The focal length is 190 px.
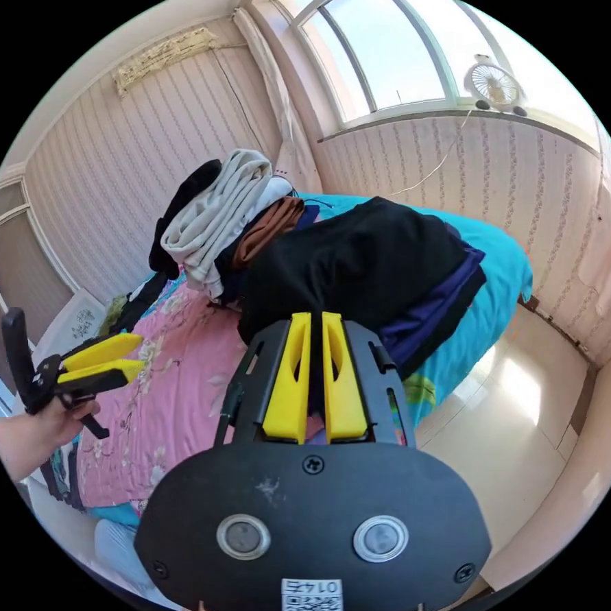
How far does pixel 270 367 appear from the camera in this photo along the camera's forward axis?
3.09 inches

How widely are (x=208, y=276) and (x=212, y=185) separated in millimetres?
192

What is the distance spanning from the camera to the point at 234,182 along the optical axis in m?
0.350

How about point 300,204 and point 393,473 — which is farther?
point 300,204

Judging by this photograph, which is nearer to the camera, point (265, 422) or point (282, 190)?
point (265, 422)

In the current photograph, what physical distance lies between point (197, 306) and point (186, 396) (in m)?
0.334

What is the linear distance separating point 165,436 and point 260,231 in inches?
19.87

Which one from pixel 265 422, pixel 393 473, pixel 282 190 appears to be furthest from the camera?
pixel 282 190

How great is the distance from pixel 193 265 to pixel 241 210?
151 mm

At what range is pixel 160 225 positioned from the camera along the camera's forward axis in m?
0.344

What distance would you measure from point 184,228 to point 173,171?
1706 mm

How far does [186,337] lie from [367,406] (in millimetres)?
566

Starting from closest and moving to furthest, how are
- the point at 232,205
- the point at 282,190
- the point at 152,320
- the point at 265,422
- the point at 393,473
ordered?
the point at 393,473 → the point at 265,422 → the point at 232,205 → the point at 282,190 → the point at 152,320

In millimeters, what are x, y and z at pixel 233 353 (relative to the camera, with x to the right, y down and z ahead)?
(-148, 97, 372)

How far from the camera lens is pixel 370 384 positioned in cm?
7.0

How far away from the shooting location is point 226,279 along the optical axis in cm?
39.8

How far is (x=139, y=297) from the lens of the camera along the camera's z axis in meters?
0.939

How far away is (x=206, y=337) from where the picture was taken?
1.483ft

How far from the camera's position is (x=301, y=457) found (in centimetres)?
4.3

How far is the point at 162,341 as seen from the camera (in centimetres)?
54.2

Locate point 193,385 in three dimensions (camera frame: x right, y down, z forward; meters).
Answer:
(-0.238, 0.167, 0.347)

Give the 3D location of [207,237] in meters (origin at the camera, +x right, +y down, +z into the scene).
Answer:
(-0.192, -0.133, 0.338)
